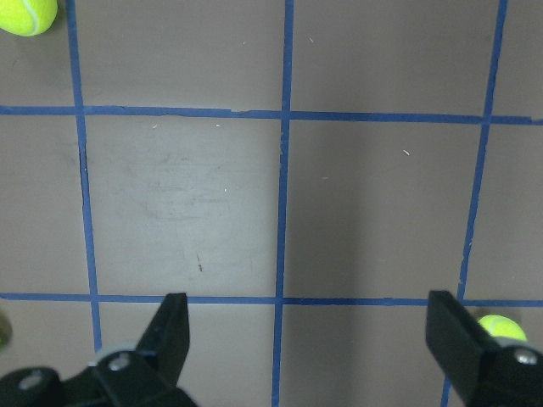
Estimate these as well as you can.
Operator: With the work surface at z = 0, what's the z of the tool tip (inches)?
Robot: 13.1 in
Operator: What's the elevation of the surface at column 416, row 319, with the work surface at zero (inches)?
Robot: 0.0 in
